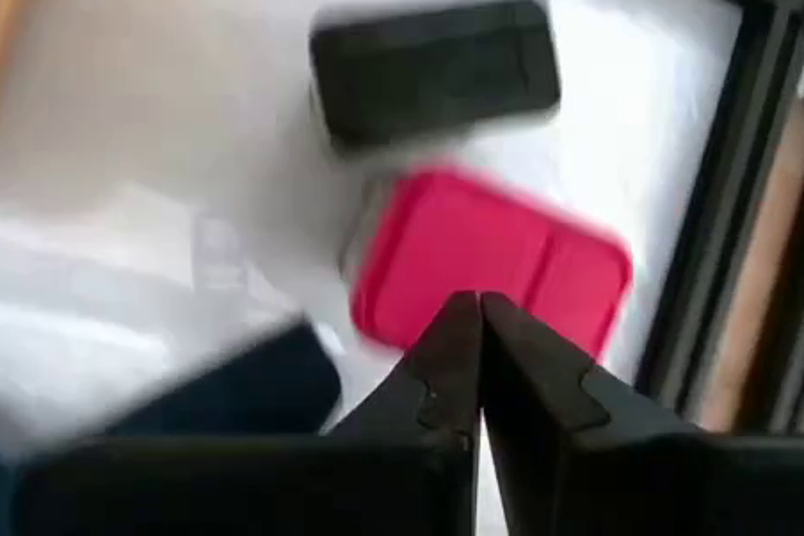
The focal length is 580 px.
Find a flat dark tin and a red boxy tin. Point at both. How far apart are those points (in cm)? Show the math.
Flat dark tin: pixel (434, 64), depth ≈ 13.7 cm
Red boxy tin: pixel (490, 260), depth ≈ 14.4 cm
Difference across the image ≈ 4.9 cm
Depth difference = 14.4 − 13.7 = 0.7 cm
Distance = √(difference across the image² + depth difference²) = √(4.9² + 0.7²) = 4.9 cm
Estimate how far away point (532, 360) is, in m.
0.075
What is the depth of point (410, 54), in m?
0.136
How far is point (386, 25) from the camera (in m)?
0.135
